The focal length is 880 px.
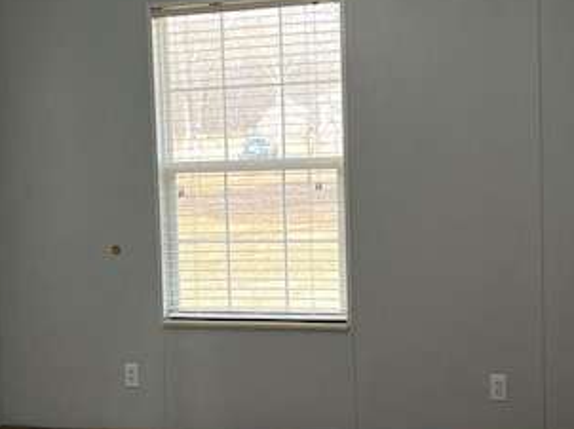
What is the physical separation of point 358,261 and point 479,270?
1.78ft

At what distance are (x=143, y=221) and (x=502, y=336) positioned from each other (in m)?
1.77

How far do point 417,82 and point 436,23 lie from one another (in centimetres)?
27

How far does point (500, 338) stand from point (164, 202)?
1699 millimetres

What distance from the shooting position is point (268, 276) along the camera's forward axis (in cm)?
422

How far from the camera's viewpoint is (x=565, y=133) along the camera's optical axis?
3.87m

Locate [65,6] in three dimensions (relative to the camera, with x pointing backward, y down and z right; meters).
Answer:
(-4.31, -1.03, -1.10)

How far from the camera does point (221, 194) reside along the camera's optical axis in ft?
13.9

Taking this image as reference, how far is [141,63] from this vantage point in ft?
13.9

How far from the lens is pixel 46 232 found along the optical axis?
4405 mm

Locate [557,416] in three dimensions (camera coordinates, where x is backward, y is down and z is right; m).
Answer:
(-3.95, 0.89, 1.19)

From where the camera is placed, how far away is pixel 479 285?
399 centimetres

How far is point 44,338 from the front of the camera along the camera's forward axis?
4447 millimetres

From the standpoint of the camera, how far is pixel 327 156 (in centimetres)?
412

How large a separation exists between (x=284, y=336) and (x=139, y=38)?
63.0 inches

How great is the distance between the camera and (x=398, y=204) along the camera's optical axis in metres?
4.03

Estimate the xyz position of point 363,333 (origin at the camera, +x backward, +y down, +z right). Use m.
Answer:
(-4.10, 0.55, 0.35)

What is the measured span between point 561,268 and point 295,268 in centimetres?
119
